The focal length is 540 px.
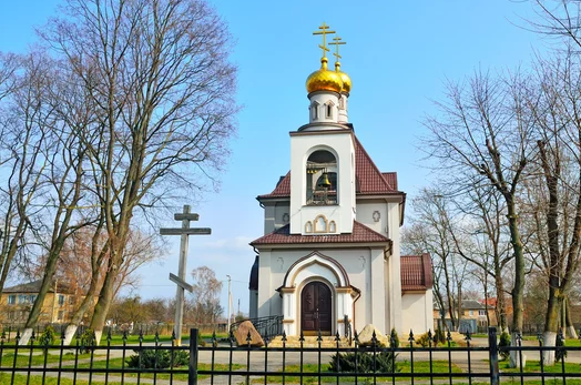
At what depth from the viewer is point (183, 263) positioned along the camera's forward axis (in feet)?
48.1

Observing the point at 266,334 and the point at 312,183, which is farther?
the point at 312,183

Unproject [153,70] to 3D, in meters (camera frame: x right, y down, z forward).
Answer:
(-4.10, -3.65, 16.23)

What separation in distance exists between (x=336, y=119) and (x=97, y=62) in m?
12.7

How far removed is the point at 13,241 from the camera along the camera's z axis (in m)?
18.1

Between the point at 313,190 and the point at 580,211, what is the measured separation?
17.4 meters

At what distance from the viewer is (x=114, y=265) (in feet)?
51.1

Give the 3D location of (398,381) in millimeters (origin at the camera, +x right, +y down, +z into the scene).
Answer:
(2132, 3716, 10444)

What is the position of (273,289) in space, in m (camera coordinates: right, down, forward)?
(-0.71, 4.03, 22.35)

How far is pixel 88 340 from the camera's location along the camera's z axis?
15.3 metres

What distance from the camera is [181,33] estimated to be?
53.3 ft

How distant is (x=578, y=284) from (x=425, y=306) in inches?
507

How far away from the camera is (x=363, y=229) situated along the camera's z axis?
22960mm

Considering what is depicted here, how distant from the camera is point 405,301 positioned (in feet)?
85.0

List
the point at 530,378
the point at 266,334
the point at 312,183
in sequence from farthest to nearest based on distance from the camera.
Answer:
1. the point at 312,183
2. the point at 266,334
3. the point at 530,378

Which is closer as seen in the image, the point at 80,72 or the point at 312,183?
the point at 80,72

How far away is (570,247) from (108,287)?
40.9 ft

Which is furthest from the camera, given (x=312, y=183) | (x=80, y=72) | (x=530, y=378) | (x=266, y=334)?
(x=312, y=183)

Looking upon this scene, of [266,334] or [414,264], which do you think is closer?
[266,334]

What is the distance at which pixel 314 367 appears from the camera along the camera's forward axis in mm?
12508

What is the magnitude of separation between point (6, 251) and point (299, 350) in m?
16.4

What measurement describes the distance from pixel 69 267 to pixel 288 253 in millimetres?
15652

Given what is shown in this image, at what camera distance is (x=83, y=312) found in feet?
55.6
